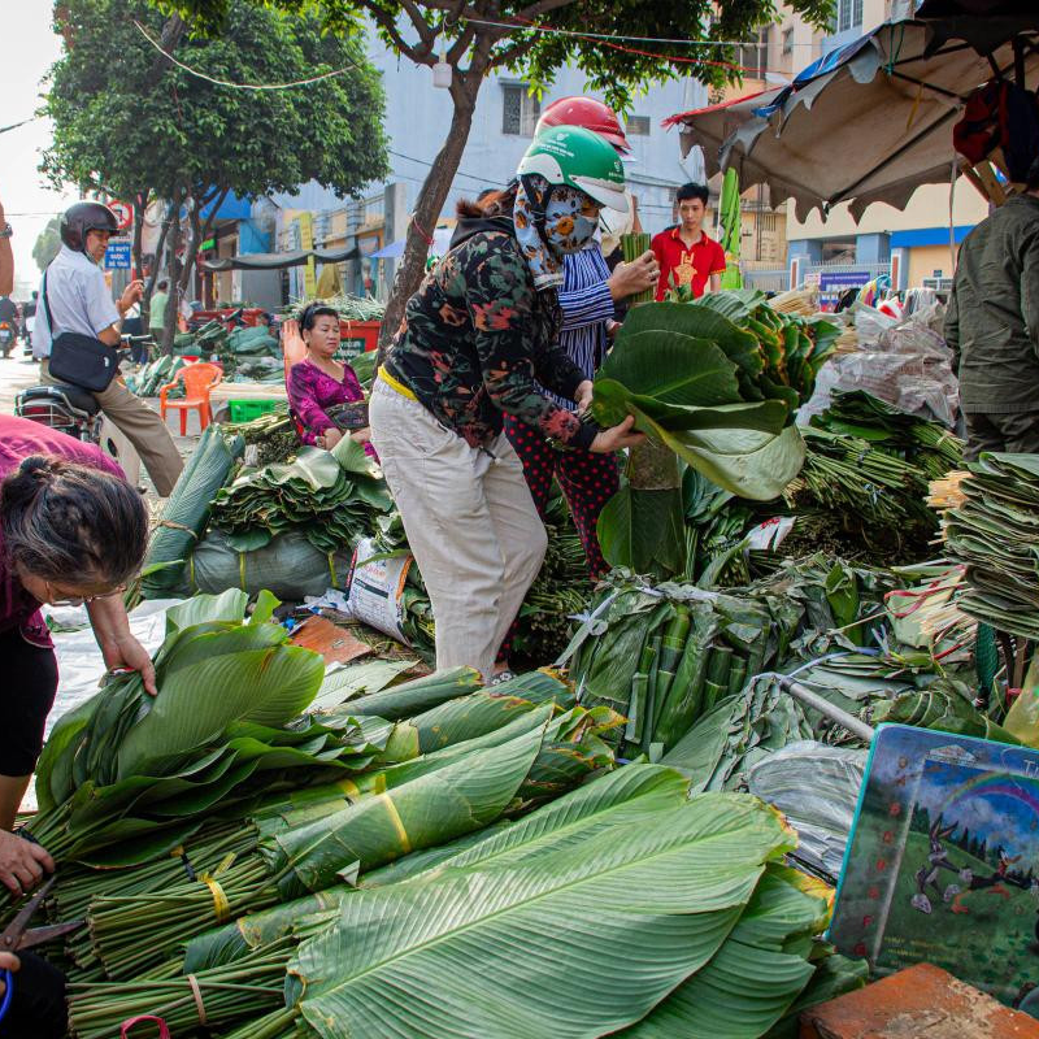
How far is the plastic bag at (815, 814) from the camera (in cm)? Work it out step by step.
Endpoints: (816, 741), (817, 875)
True size ≈ 29.7 cm
Size in pixels = sqrt((817 - 816)^2 + (875 - 741)^2) = 134 px
Focal length ≈ 1080 px
Distance = focal length * true size / size in pixels = 1080 * 29.7 / 134 = 239.4 cm
